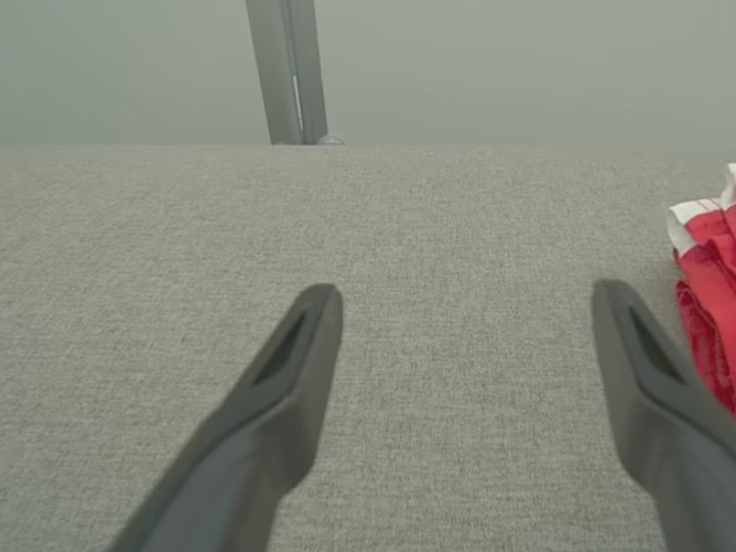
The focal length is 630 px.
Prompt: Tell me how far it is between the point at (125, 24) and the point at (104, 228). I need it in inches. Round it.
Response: about 19 inches

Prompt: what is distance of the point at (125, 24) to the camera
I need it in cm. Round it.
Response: about 74 centimeters

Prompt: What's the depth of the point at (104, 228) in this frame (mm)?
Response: about 363 millimeters

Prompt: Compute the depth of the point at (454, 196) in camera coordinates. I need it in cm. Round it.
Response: about 38 centimeters

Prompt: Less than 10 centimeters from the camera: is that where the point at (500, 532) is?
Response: no

